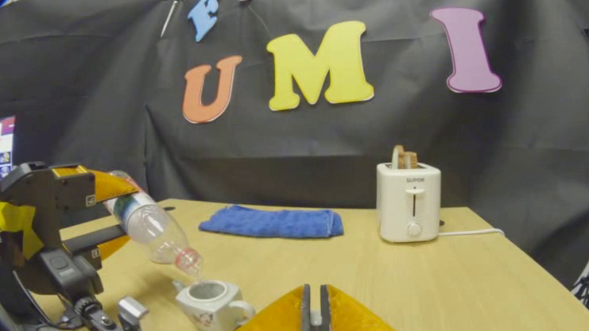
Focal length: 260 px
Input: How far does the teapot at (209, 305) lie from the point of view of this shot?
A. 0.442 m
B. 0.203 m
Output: B. 0.203 m
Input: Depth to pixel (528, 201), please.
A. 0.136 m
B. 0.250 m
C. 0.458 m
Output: C. 0.458 m
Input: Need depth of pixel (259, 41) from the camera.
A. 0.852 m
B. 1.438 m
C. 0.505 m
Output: A. 0.852 m
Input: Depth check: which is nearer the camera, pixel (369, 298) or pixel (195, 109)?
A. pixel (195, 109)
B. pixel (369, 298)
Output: B. pixel (369, 298)
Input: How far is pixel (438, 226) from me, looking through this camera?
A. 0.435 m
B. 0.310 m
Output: A. 0.435 m
